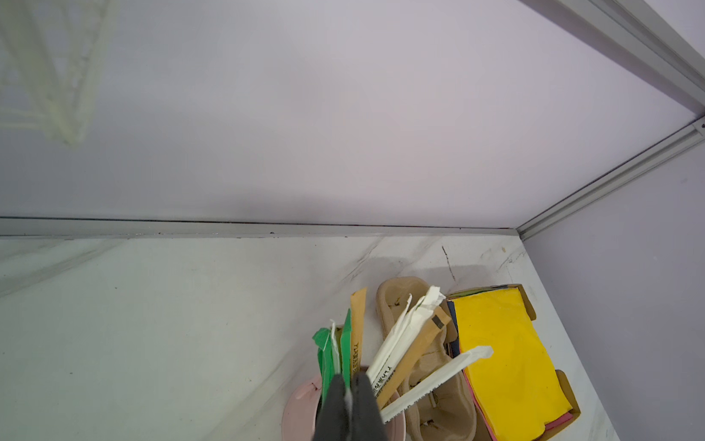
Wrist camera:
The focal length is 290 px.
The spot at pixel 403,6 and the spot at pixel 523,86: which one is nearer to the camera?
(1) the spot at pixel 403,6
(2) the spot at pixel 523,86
1
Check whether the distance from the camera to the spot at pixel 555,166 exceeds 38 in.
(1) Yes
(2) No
2
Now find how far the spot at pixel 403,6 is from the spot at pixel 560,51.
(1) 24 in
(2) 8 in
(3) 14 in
2
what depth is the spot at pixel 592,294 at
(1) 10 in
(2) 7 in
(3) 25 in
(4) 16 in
3
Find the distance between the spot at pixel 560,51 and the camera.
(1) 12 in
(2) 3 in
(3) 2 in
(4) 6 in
1
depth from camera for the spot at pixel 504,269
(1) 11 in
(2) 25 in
2
